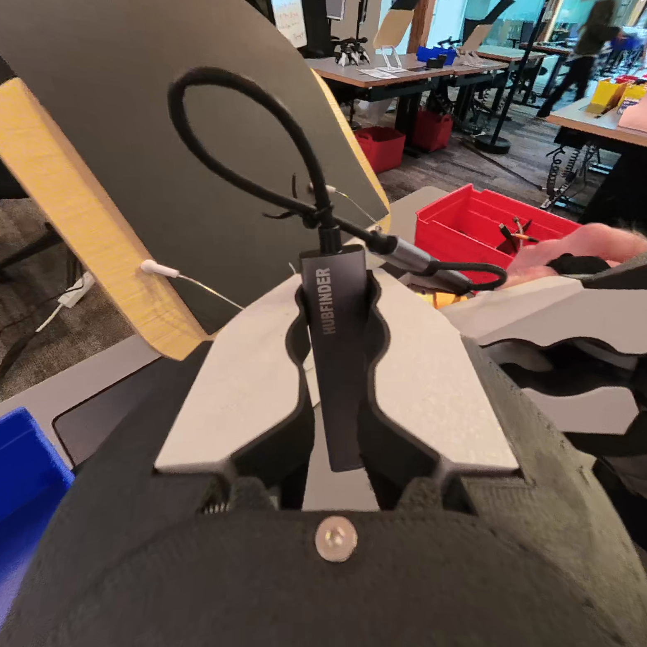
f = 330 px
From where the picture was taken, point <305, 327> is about 10.5 centimetres away.
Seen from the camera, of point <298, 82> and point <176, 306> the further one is point <298, 82>.
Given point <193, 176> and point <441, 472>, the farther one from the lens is point <193, 176>.
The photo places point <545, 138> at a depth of 383.2 centimetres.
